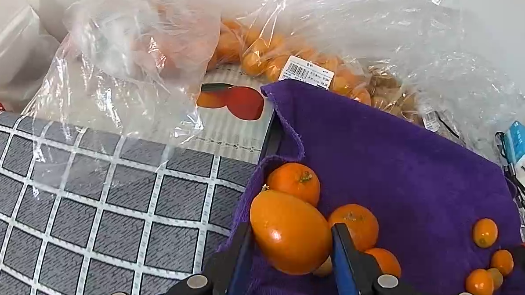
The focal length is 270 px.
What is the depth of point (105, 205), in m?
0.167
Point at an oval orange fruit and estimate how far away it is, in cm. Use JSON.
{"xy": [291, 234], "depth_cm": 10.2}
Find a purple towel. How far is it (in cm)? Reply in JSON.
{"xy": [426, 188], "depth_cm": 27.6}
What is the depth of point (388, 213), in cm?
23.9
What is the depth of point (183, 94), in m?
0.198
